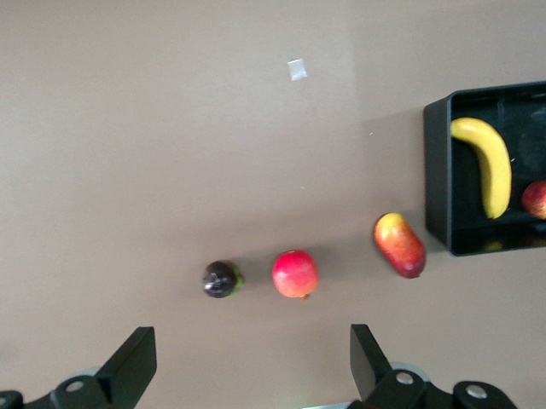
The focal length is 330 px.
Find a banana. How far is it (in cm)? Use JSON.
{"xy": [473, 131], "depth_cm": 52.2}
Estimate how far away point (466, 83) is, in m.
0.540
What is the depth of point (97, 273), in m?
0.603
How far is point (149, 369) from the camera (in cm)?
14.3
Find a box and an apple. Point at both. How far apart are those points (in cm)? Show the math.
Box: pixel (514, 108), depth ≈ 54.9 cm
Apple: pixel (294, 274), depth ≈ 53.8 cm
Difference in the image plane ≈ 46.1 cm
Depth difference = 54.9 - 53.8 = 1.1 cm
Total distance = √(difference in the image plane² + depth difference²) = √(46.1² + 1.1²) = 46.1 cm
